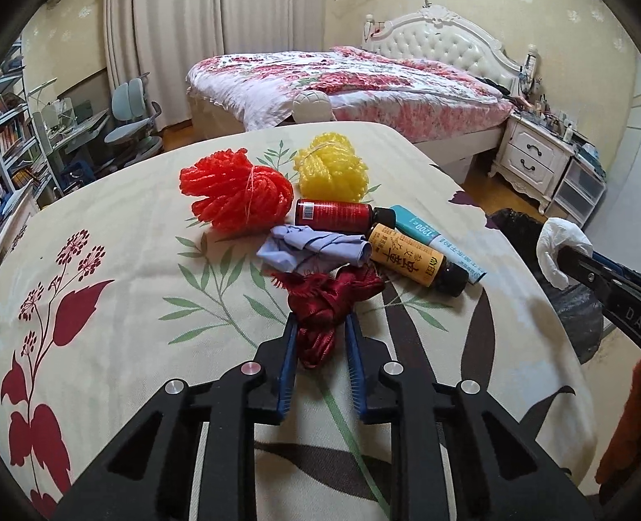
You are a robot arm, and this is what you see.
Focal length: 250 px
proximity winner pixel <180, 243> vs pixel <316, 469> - Pixel <316, 469>
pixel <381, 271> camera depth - 6.3 inches
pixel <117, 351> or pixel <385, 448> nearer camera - Pixel <385, 448>
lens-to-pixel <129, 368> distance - 4.3 inches
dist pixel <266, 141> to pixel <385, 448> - 13.1 inches
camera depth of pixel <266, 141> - 11.6 inches
